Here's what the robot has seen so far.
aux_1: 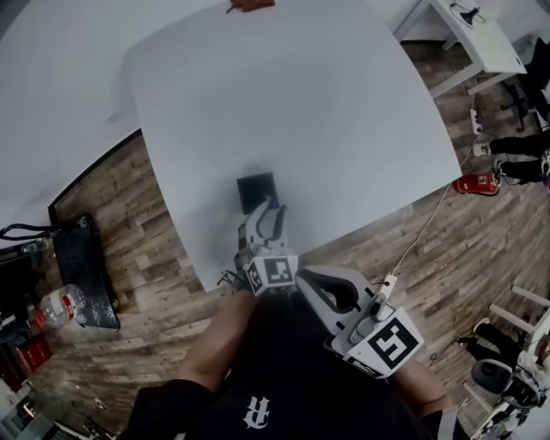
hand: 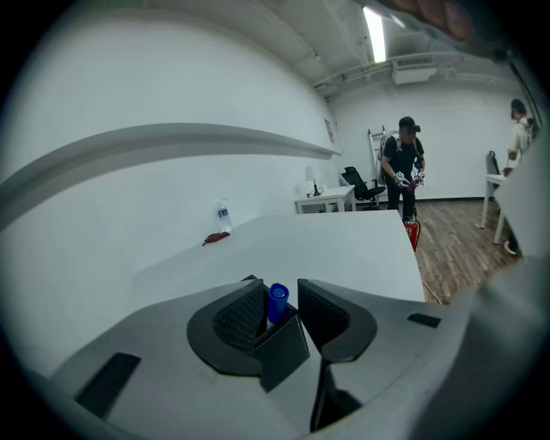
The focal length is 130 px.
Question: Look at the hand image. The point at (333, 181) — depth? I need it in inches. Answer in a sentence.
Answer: It's about 91.0 inches away.

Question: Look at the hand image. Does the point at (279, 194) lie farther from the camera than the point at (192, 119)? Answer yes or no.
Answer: Yes

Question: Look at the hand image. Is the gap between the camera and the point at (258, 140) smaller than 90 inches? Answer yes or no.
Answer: Yes

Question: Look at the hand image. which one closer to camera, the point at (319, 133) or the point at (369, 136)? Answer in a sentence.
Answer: That would be the point at (319, 133).

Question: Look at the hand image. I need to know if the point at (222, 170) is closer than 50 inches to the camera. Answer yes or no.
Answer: Yes

